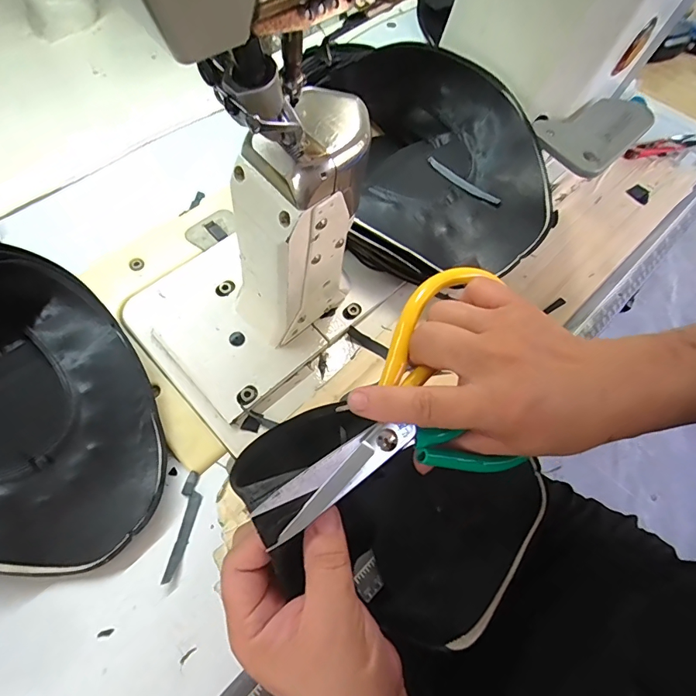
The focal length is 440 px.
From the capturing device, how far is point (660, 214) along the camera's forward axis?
1.488 ft

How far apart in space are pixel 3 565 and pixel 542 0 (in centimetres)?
52.7

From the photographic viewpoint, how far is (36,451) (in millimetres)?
301

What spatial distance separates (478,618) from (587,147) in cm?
36.5

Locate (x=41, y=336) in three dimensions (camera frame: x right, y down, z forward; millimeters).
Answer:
(-232, -9, 335)

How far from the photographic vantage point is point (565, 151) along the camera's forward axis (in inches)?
14.16

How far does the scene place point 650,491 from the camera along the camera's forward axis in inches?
40.95

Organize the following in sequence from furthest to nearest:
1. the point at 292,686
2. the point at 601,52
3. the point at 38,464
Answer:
the point at 601,52, the point at 38,464, the point at 292,686

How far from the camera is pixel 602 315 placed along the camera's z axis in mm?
412

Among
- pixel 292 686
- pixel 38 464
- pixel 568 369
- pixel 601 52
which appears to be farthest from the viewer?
pixel 601 52

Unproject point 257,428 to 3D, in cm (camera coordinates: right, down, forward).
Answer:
(-6.9, 6.1, 33.8)

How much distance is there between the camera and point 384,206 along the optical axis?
0.352 metres

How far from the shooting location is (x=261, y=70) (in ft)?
0.563

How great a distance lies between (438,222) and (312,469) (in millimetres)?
225

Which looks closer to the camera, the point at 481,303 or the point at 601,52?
the point at 481,303

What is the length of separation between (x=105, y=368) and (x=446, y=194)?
0.298 metres

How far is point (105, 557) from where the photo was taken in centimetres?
28.9

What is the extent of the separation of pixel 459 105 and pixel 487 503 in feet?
1.081

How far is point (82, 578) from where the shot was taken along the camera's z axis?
0.287 m

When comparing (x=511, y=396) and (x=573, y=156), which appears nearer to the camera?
(x=511, y=396)

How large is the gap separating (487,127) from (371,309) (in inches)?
6.98

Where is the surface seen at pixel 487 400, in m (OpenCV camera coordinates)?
(0.068, 0.026, 0.216)
